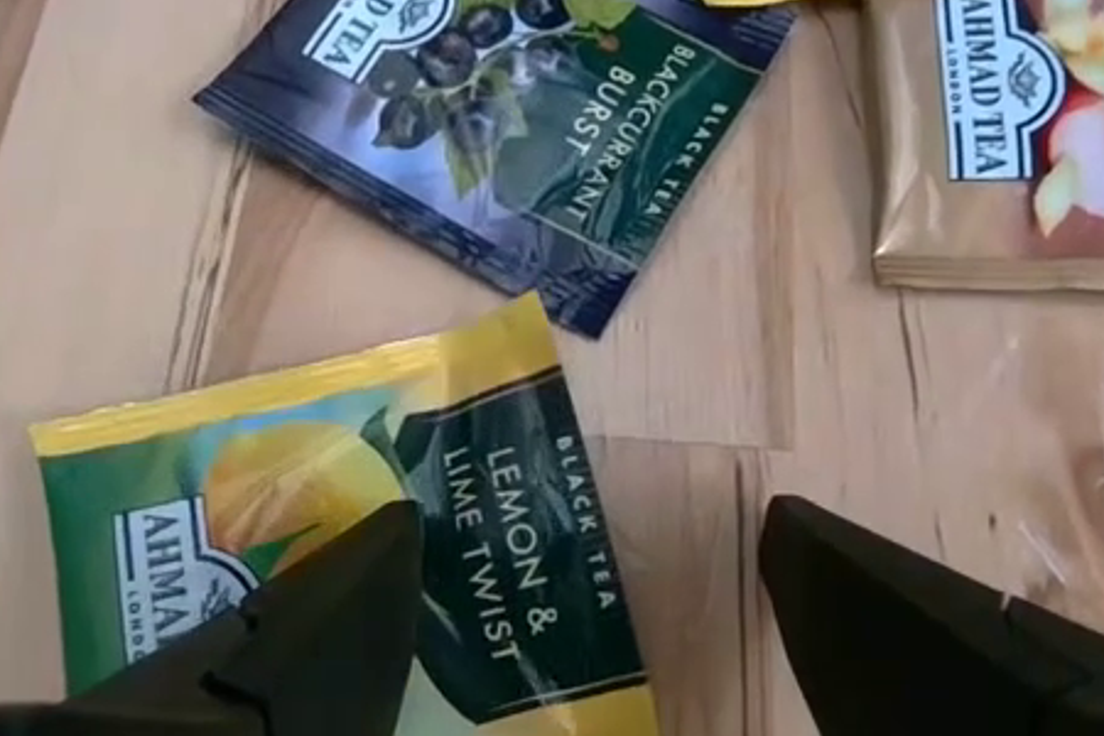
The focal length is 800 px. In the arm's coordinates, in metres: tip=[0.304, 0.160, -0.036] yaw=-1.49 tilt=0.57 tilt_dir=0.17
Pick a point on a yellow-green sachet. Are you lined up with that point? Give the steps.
Yellow-green sachet: pixel (467, 518)
Spot straight below the gripper: (610, 530)
Offset right in the image ≈ -0.020 m
Offset up in the image ≈ 0.002 m
Image right, in the arm's axes = (cos(yaw), sin(yaw)) = (cos(-1.49), sin(-1.49)) = (0.081, -0.997)
Image up, in the arm's axes = (-sin(yaw), cos(yaw)) = (0.997, 0.081)
Move = offset right · image right + offset up · image up = -0.020 · (0.081, -0.997) + 0.002 · (0.997, 0.081) = (0.000, 0.020) m
Target = tip + move = (0.304, 0.160) + (0.000, 0.020) = (0.304, 0.180) m
Distance to move = √(0.000² + 0.020²) = 0.02000 m
Lined up (within 0.02 m)? 0.02000 ≥ 0.02, so no
